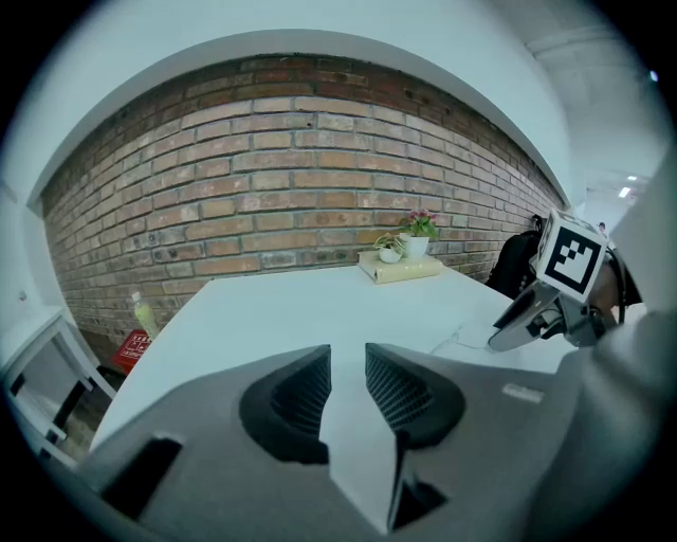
**Question:** Point (344, 295) closer than point (255, 229)? Format: JSON
**Answer:** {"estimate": true}

**Question:** Next: point (259, 255) or point (201, 295), which is closer to the camera? Format: JSON
**Answer:** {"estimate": "point (201, 295)"}

**Question:** What depth does the camera see point (332, 162) at (inches)? Format: JSON
**Answer:** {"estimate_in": 16.2}

**Question:** How far does the camera sit from point (341, 224) (inches)? Format: JSON
**Answer:** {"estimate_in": 18.9}

**Question:** How far does point (261, 185) lie from the point of view of this shot (inches)? Format: JSON
**Answer:** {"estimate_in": 15.3}

